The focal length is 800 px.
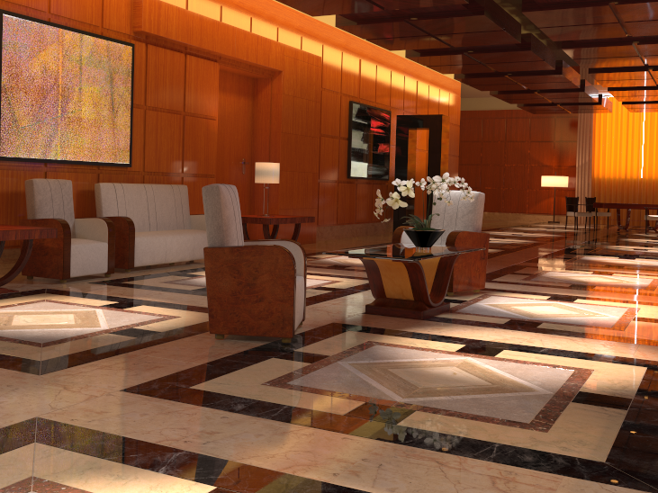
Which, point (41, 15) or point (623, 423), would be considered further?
point (41, 15)

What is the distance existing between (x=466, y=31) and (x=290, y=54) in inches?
108

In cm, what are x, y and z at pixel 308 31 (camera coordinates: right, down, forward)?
(-35, -361, 1324)

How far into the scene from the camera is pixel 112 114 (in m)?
8.91

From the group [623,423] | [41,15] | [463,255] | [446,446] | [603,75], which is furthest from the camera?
[603,75]

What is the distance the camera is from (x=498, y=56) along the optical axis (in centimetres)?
1365

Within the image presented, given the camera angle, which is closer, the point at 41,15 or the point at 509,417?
the point at 509,417

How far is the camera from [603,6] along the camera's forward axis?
32.4 feet

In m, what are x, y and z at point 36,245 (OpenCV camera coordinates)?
(-2.73, -0.01, 7.34)

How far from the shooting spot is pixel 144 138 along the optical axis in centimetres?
957

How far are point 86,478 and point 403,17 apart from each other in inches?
370

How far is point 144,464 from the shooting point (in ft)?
8.99

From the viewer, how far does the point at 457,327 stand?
5.75m

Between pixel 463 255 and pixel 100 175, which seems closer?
pixel 463 255

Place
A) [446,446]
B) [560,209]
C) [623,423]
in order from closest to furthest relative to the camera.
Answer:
1. [446,446]
2. [623,423]
3. [560,209]

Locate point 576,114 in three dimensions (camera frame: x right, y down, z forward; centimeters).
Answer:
(804, -430, 2619)

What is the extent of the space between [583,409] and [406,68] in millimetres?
14568

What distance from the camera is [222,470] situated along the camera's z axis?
8.92 ft

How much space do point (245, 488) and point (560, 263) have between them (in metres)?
9.38

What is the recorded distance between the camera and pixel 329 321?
577cm

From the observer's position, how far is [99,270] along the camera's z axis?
302 inches

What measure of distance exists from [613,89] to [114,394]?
16.7 metres

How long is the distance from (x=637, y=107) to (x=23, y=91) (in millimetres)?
17647
